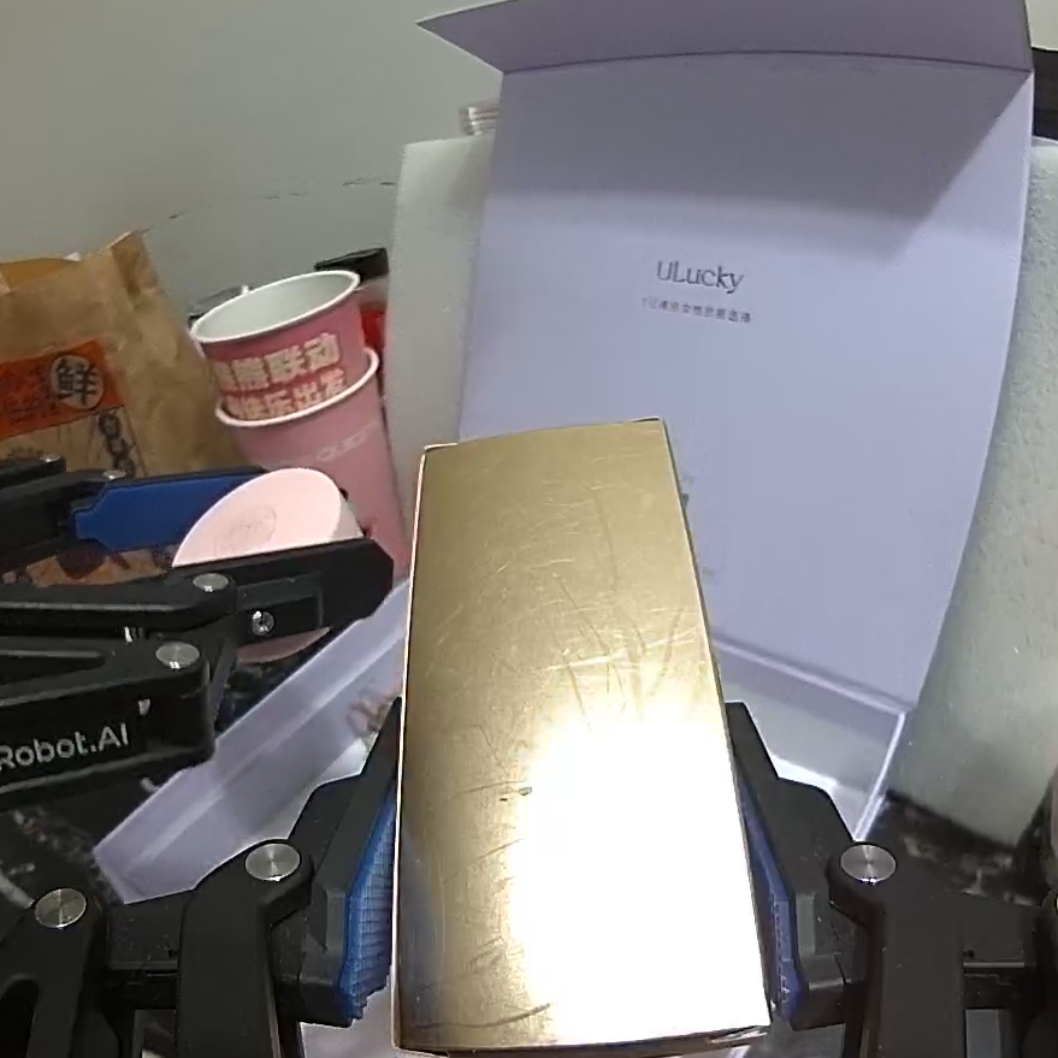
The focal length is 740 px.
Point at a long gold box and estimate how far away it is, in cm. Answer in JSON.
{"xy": [568, 725], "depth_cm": 9.5}
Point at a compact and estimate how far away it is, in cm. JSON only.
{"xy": [267, 526], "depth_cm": 16.7}
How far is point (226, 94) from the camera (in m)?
0.531
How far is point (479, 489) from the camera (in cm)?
12.5
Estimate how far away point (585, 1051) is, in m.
0.069
